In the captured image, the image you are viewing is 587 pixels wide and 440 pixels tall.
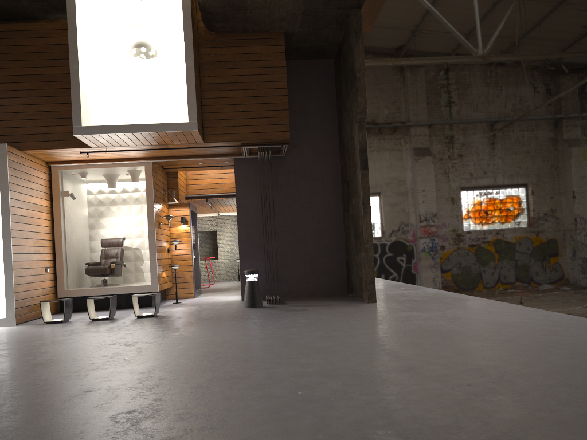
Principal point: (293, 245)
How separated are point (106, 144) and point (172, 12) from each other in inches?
113

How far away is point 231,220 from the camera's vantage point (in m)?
20.1

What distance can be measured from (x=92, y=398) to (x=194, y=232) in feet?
32.8

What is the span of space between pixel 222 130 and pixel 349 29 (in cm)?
291

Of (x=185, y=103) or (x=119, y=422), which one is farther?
(x=185, y=103)

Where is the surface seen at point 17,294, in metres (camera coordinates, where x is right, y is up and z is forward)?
(-4.71, -0.84, 8.66)

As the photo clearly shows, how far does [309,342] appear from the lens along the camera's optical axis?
210 inches

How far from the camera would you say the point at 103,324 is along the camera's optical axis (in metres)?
8.00

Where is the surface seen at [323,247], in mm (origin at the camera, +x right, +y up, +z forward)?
(642, -52, 10825)

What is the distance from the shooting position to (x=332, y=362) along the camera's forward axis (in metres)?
4.34

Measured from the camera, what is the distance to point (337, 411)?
3002mm

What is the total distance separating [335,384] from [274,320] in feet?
12.2

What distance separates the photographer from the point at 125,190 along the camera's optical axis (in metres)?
12.1

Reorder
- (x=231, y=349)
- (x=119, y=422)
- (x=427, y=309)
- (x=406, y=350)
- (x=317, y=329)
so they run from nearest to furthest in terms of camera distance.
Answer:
(x=119, y=422) → (x=406, y=350) → (x=231, y=349) → (x=317, y=329) → (x=427, y=309)

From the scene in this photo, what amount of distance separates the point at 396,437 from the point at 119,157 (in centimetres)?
900

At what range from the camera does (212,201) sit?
14.1m

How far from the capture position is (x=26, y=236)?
9134 mm

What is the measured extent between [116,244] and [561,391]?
10.2 m

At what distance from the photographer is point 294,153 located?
10825 millimetres

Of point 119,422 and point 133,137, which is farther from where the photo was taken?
point 133,137

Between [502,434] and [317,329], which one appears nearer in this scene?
[502,434]

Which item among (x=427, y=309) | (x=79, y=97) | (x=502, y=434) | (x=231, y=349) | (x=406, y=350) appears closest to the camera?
(x=502, y=434)

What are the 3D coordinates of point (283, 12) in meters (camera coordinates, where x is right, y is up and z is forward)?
(-0.17, 3.99, 8.71)
